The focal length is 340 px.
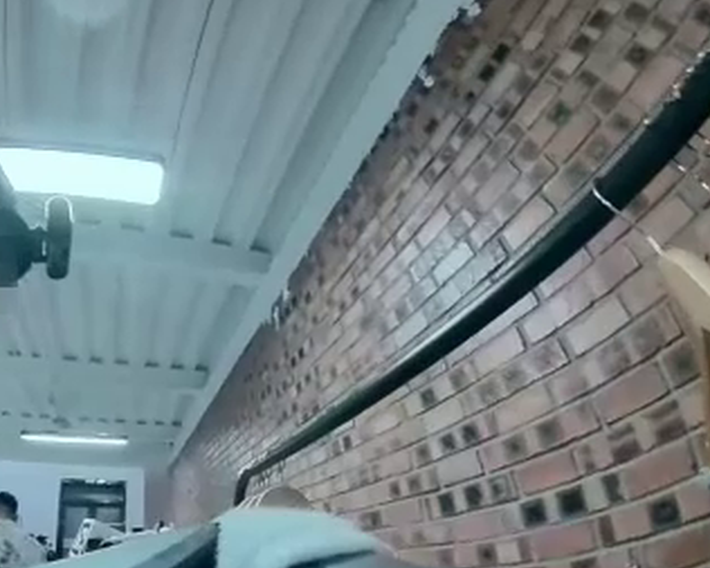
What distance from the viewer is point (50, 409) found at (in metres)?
2.47

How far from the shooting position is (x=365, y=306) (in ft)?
3.60

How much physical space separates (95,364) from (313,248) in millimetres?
2256

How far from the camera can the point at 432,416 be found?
0.80 meters

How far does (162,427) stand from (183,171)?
313.7 cm

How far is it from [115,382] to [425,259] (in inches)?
106.24

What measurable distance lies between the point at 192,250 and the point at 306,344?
2.948ft

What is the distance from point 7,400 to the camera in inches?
83.30

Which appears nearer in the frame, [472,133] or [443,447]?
[443,447]

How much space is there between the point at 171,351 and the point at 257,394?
1259mm

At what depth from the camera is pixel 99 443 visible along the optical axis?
2579 mm

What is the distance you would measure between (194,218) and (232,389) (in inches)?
42.41

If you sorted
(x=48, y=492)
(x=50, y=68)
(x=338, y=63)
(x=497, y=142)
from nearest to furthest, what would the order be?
(x=497, y=142) → (x=50, y=68) → (x=338, y=63) → (x=48, y=492)

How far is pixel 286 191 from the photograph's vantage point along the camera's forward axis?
1.77 metres

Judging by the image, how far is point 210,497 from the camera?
6.548ft

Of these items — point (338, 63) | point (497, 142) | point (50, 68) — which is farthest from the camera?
point (338, 63)

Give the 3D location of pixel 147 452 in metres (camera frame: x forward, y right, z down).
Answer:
(3.175, -2.401, 2.009)

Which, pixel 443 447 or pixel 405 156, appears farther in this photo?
pixel 405 156

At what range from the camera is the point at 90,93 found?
1051 mm

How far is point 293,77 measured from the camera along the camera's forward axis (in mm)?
1380

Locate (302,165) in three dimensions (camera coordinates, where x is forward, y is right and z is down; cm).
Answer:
(169.7, -23.4, -59.3)

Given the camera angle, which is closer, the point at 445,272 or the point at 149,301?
the point at 445,272

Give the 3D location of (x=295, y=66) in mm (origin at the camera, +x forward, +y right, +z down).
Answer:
(1352, -183, -909)
